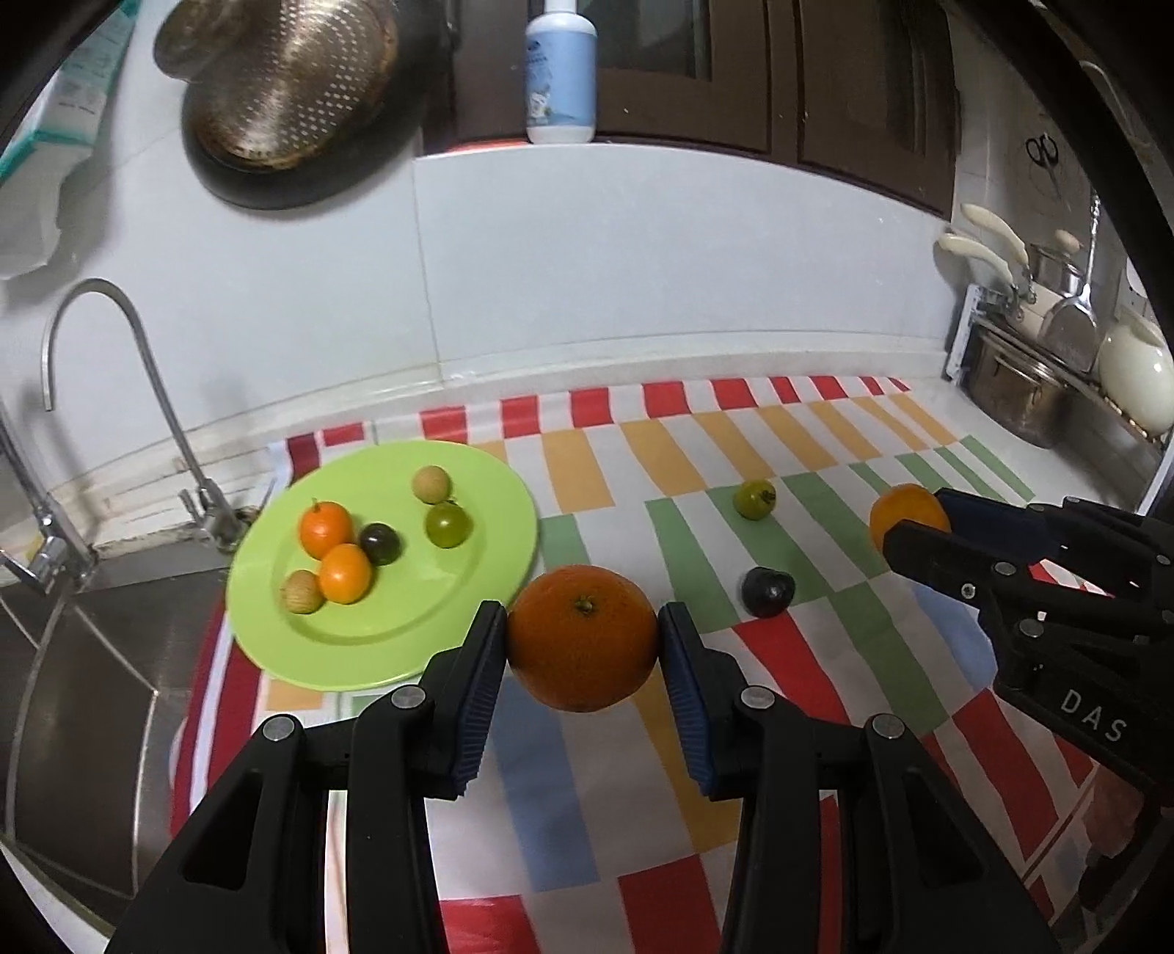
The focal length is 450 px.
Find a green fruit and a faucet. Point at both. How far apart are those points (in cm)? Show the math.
Green fruit: at (446, 525), depth ≈ 26.9 cm
Faucet: at (213, 514), depth ≈ 28.1 cm
Offset in the image plane ≈ 22.1 cm
Depth offset = 28.1 − 26.9 = 1.2 cm
Total distance = √(offset in the image plane² + depth offset²) = √(22.1² + 1.2²) = 22.1 cm
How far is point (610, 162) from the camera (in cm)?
29.7
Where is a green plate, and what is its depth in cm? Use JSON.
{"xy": [422, 601], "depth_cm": 24.6}
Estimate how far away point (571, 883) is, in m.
0.133
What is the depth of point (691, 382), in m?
0.429
